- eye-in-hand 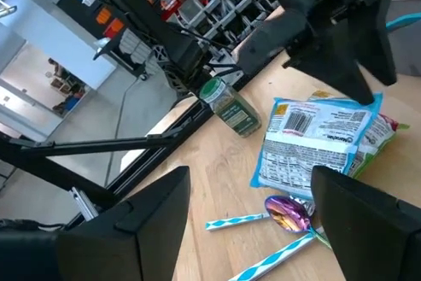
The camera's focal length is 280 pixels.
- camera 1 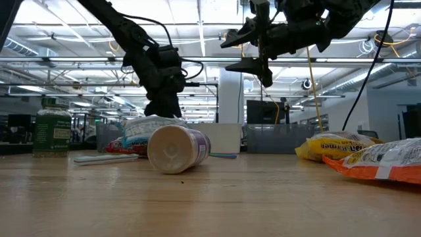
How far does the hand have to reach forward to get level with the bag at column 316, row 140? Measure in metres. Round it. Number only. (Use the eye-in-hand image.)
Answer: 0.16
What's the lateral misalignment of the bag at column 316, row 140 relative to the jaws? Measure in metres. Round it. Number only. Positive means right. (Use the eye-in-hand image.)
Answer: 0.08
